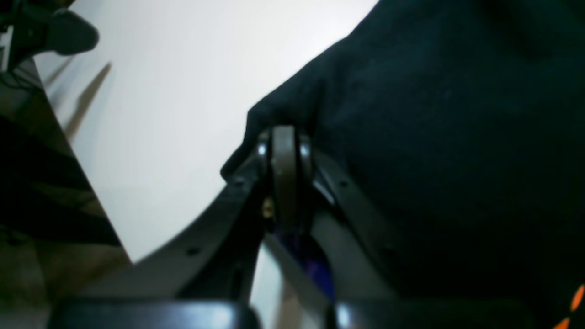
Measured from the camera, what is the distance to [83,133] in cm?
25.3

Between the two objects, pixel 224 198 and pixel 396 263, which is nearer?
pixel 396 263

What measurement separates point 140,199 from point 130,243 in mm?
33

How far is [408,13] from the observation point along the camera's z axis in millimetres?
143

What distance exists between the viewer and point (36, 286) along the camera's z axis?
50.16 inches

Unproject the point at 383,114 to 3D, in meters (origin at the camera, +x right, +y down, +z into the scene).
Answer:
(0.047, -0.026, 0.130)

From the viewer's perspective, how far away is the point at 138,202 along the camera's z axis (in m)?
0.192

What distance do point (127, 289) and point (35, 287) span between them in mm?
1890

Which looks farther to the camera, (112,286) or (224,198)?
(224,198)

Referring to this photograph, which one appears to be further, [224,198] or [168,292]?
[224,198]

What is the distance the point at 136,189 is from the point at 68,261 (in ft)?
5.194

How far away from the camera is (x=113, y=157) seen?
22.2 centimetres

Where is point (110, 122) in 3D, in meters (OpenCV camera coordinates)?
(-0.178, -0.041, 0.242)

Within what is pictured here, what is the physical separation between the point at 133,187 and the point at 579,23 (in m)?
0.294

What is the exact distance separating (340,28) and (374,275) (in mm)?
178

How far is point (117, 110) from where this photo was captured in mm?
245

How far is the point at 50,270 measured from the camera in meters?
1.308

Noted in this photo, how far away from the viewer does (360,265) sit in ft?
0.199

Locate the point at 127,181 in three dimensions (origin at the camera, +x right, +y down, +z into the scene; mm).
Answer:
(-136, 13, 204)

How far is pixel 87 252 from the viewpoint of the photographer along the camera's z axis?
1266 mm

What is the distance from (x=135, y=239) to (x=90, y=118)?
161mm
